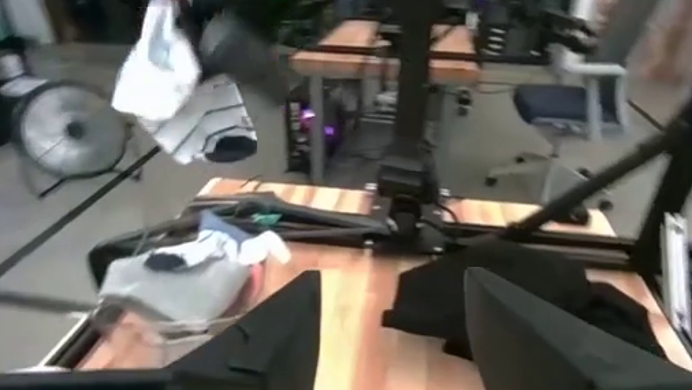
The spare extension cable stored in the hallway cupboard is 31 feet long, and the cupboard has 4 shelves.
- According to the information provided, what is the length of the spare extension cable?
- 31 feet
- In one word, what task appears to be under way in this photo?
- Laundry
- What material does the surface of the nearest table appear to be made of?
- Light-coloured wood
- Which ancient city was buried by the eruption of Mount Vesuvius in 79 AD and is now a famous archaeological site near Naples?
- The city was Pompeii.
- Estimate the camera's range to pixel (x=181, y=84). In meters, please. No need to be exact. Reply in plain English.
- Approximately 0.3 meters.
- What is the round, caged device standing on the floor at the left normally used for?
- It is normally used to circulate air and cool a room.
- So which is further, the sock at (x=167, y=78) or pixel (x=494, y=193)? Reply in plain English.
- Pixel (x=494, y=193) sits farther back.
